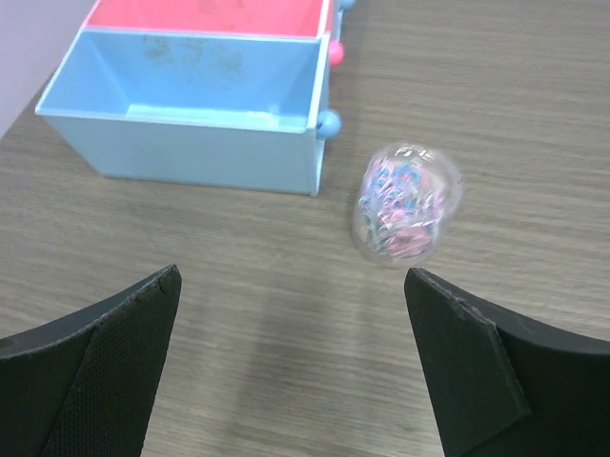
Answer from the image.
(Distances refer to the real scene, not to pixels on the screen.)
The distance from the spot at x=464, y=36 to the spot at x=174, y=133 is 0.288 m.
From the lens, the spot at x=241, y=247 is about 0.250 m away.
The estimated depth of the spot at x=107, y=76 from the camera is 0.277 m.
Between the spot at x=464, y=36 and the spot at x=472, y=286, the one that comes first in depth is the spot at x=472, y=286.
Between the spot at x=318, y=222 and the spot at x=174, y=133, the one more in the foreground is the spot at x=174, y=133.
